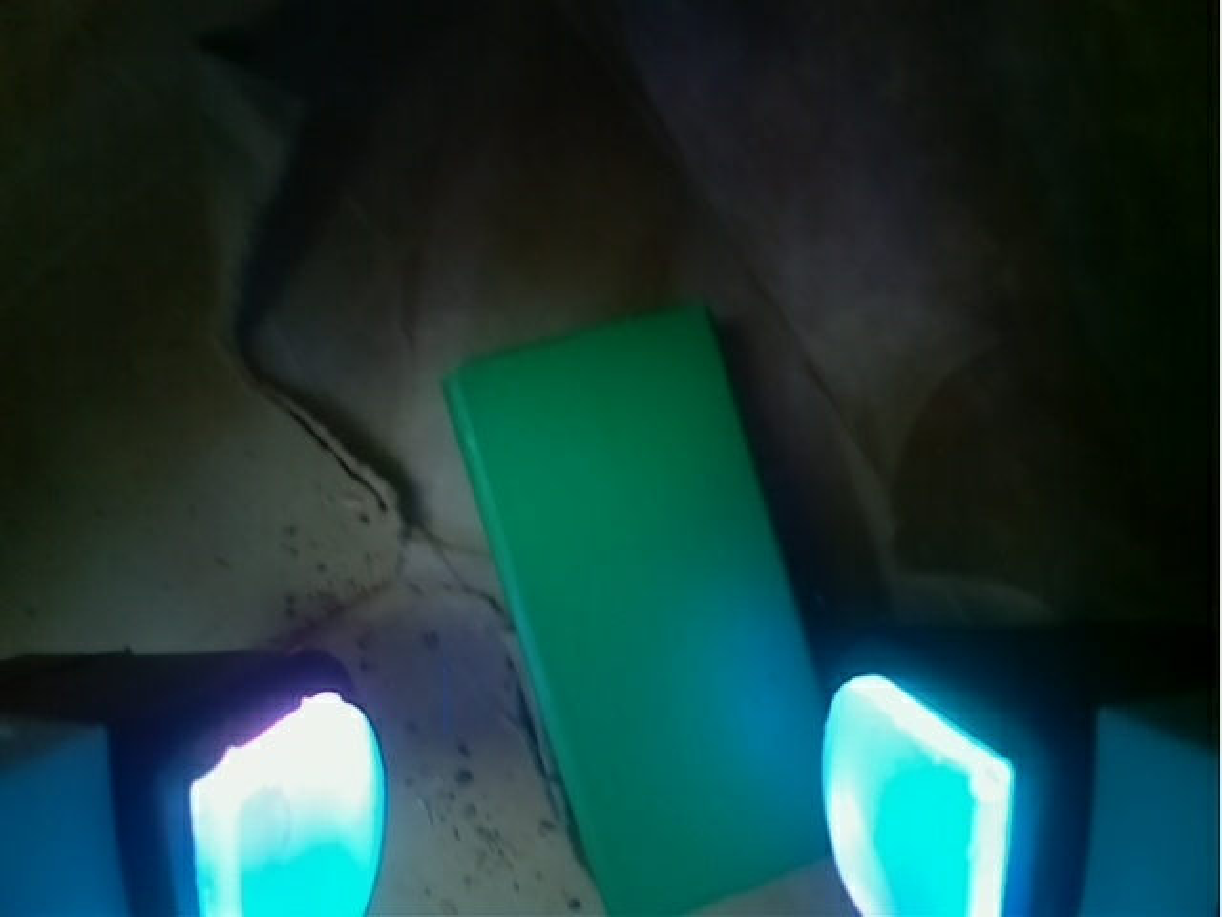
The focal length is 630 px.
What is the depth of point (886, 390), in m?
0.085
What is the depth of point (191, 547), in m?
0.088
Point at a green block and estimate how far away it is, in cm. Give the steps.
Position in the image: (604, 447)
Edge pixels: (524, 653), (784, 575)
Span in the image = √((784 − 524)² + (653 − 575)²) = 271 px
True span ≈ 2.9 cm
Depth = focal length × true span ÷ span in the image = 630 × 2.9 ÷ 271 = 6.7 cm
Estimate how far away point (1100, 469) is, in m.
0.084
